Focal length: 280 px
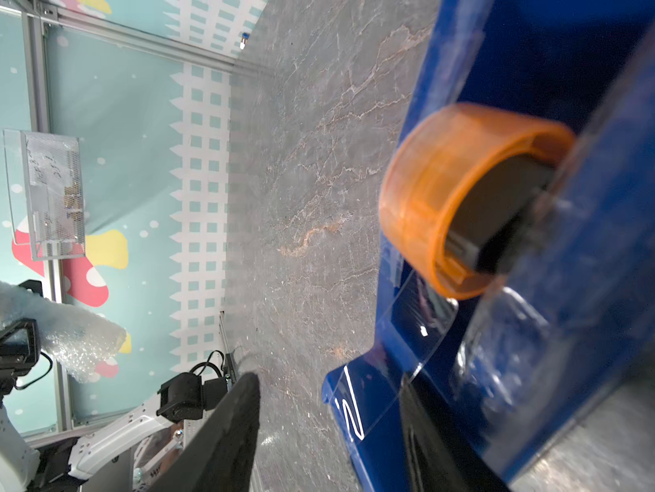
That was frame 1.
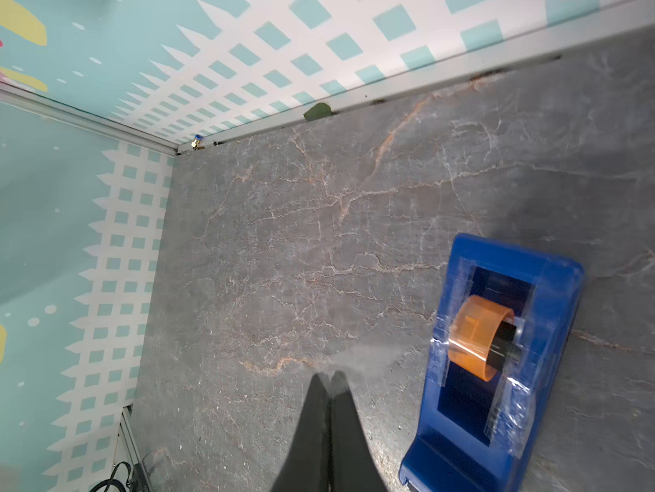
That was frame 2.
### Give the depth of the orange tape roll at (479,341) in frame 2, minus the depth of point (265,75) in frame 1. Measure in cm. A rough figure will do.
-29

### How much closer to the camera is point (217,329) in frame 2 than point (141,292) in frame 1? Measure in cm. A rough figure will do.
34

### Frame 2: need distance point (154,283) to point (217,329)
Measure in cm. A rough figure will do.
40

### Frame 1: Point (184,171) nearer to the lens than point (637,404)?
no

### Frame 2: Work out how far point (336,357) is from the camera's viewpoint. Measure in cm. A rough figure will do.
30

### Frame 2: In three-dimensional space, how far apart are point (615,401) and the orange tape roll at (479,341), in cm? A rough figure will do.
9

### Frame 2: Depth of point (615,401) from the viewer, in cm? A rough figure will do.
16

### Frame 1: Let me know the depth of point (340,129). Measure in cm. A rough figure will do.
23

